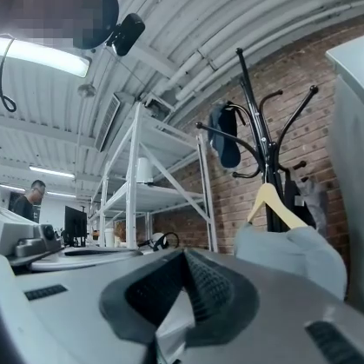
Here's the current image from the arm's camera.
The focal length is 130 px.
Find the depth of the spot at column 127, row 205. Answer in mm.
565 mm from the camera.
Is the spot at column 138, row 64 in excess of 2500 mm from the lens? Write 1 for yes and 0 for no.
0
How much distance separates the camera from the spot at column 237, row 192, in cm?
Roughly 87.6 cm from the viewpoint.
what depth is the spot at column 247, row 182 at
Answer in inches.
Depth: 32.9 in.
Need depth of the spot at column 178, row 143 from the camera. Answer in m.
Somewhere near 1.014 m.
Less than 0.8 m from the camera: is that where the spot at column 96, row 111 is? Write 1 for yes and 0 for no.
0
